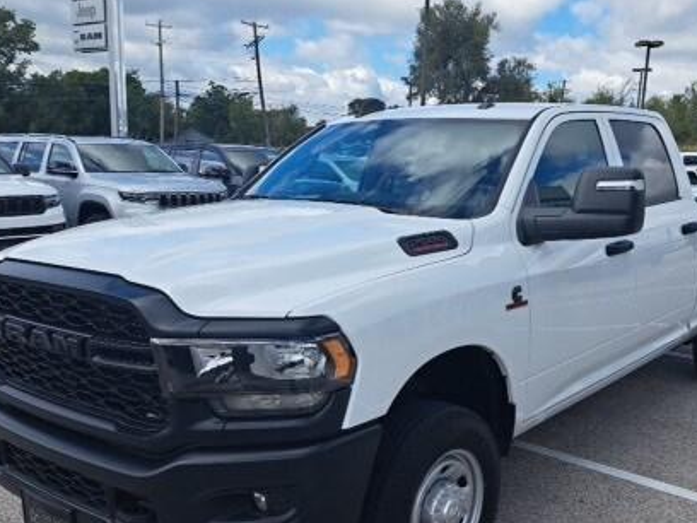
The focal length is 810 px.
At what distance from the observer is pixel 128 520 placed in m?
2.54

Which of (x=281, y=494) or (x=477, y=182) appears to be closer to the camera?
(x=281, y=494)

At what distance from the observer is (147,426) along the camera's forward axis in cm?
251

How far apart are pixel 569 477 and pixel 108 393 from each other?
102 inches

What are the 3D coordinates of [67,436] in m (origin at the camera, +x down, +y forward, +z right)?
(0.59, 2.77, -0.93)

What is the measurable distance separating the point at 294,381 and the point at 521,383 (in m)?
1.31

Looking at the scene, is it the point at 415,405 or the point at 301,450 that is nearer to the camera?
the point at 301,450

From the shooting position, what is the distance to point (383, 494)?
2639 millimetres

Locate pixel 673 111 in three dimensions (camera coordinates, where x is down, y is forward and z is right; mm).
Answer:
(-14473, 76931, 31432)

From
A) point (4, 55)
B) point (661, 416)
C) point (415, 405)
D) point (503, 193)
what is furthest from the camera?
point (4, 55)

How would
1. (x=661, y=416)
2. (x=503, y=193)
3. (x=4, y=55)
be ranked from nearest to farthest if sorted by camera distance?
(x=503, y=193)
(x=661, y=416)
(x=4, y=55)

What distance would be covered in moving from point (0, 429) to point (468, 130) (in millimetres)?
2358

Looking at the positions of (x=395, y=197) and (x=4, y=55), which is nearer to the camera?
(x=395, y=197)

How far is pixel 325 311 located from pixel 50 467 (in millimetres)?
1161

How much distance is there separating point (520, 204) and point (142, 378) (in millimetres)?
1736

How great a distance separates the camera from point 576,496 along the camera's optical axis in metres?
3.94

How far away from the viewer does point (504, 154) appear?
359 centimetres

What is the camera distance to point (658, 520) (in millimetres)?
3654

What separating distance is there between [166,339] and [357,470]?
0.70 m

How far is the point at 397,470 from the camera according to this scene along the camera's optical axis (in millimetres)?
2657

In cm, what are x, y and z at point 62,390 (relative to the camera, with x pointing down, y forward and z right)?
(44, 281, -96)

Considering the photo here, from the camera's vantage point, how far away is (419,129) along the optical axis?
4.04 m

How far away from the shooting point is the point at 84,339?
2626 millimetres
